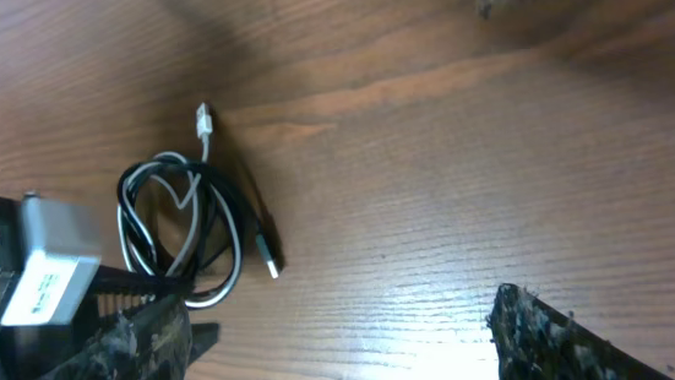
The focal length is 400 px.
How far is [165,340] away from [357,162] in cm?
19.3

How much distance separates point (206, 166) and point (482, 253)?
0.653ft

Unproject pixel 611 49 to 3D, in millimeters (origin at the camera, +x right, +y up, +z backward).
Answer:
(138, 71, -201)

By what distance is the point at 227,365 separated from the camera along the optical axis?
1.042 feet

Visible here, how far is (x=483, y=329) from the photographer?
23.5cm

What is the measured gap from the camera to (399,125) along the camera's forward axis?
0.248 meters

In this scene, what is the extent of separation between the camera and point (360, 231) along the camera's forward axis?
0.263m

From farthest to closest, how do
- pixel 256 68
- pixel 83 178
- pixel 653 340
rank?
pixel 83 178 → pixel 256 68 → pixel 653 340

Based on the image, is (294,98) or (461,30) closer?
(461,30)

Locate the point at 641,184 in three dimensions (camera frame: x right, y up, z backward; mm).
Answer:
(152, 3, -199)

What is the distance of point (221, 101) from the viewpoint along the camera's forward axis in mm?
304

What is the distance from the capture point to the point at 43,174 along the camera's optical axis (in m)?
0.405

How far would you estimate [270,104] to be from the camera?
0.937 feet

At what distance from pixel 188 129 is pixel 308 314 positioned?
17.4 cm

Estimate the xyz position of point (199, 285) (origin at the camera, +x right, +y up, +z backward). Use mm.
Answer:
(-113, -78, -323)

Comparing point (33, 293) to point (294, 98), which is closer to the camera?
point (33, 293)

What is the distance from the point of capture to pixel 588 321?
212mm

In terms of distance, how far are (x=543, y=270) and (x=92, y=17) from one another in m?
0.420

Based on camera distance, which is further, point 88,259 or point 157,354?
point 88,259

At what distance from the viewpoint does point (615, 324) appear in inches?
8.15

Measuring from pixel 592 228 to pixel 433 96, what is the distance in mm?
112

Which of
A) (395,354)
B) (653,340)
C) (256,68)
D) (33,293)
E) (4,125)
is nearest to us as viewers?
(33,293)

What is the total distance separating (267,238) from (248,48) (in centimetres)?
14.1
